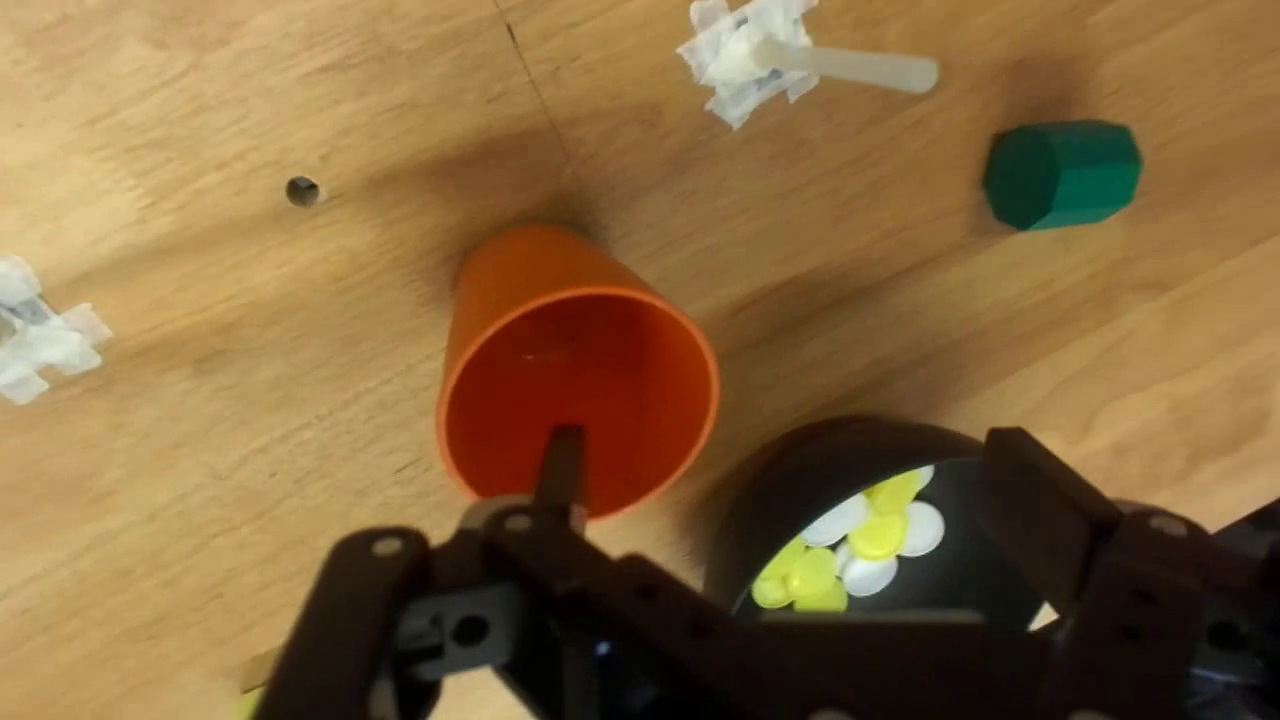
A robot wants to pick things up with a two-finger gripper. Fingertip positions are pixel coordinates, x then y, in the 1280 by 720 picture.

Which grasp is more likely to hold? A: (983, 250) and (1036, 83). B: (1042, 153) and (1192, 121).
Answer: A

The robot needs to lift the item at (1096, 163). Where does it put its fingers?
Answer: [[1013, 243], [1064, 76]]

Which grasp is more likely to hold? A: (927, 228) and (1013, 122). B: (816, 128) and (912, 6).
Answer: B

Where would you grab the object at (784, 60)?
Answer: [[820, 111], [905, 30]]

